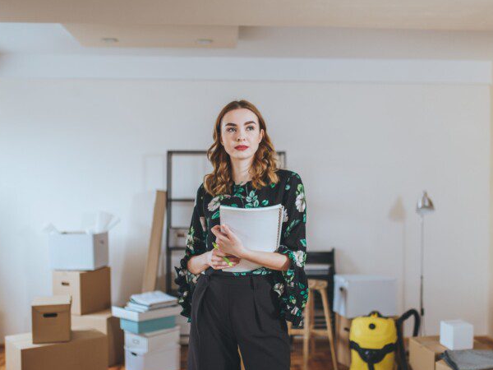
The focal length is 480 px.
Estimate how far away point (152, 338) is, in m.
3.451
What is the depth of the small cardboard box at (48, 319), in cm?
290.4
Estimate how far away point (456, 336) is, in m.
2.773
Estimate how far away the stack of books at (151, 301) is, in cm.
350.4
